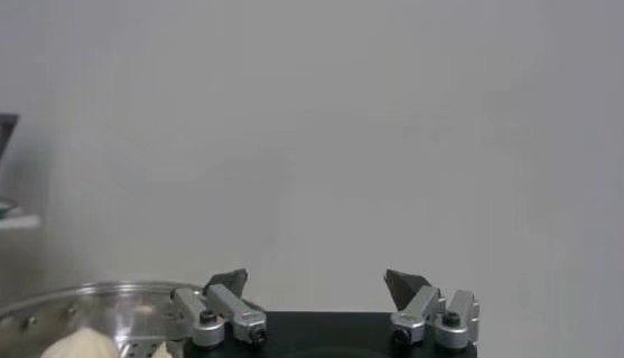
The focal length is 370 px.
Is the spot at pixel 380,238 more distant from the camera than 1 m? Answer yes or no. No.
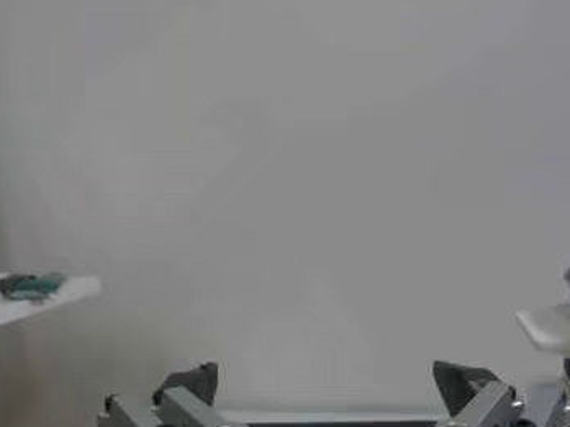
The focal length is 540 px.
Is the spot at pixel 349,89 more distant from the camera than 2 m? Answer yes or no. No.
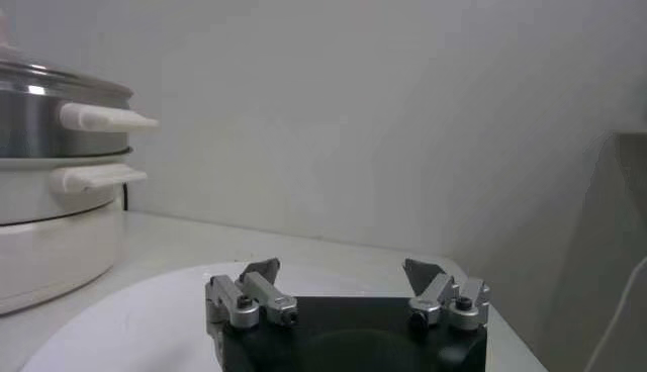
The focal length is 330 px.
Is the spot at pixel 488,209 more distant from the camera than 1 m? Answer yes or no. No.
